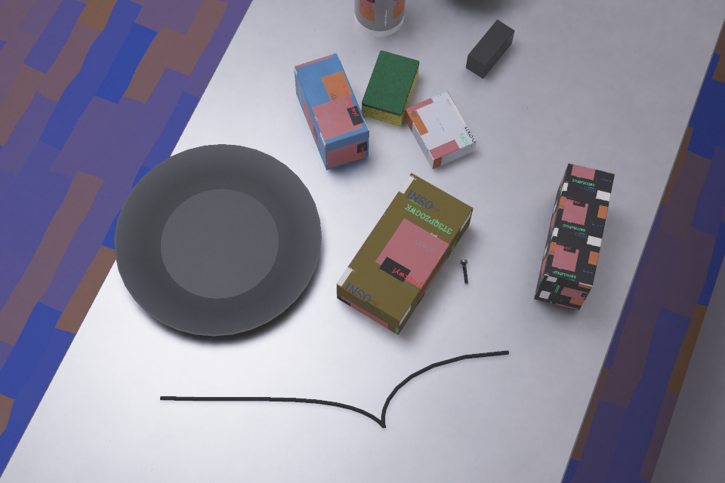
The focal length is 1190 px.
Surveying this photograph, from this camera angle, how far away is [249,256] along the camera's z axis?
1.534 metres

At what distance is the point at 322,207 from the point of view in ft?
5.132

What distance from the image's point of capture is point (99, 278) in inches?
88.56

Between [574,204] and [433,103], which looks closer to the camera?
[574,204]

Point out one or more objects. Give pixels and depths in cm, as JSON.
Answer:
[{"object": "plate", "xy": [217, 240], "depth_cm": 154.2}]

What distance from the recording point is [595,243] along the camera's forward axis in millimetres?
1451

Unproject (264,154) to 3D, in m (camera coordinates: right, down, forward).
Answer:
(-0.128, -0.114, 1.565)

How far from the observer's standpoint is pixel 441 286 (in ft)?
5.005

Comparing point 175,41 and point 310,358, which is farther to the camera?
point 175,41

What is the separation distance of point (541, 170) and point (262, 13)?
17.61 inches

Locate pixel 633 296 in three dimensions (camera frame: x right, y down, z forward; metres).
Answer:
(0.509, 0.103, 2.246)

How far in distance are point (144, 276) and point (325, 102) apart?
32.1cm

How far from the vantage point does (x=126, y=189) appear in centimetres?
231.7

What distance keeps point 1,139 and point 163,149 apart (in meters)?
0.320

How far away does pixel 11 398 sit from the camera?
2.162 m

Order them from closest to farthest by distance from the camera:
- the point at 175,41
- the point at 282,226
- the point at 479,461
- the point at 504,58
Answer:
the point at 479,461 → the point at 282,226 → the point at 504,58 → the point at 175,41

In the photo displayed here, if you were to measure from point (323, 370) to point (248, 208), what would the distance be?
23.8 cm

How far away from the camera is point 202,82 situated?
2405 mm
